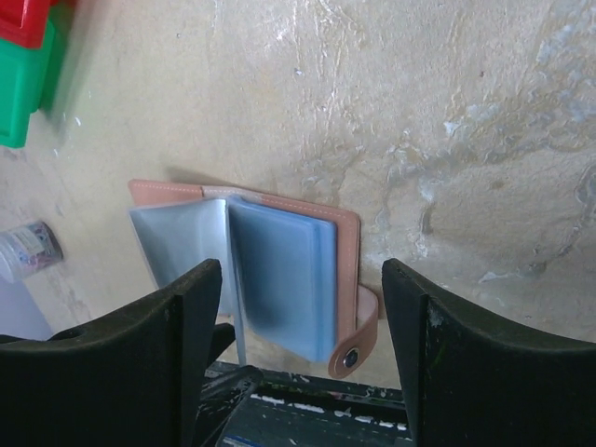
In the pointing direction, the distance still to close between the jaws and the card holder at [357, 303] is 10 mm.
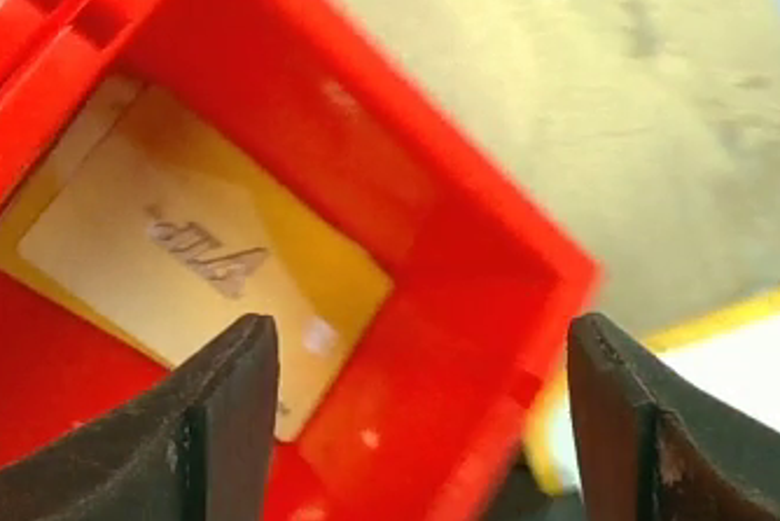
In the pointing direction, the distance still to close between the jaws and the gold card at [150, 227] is 62 mm.
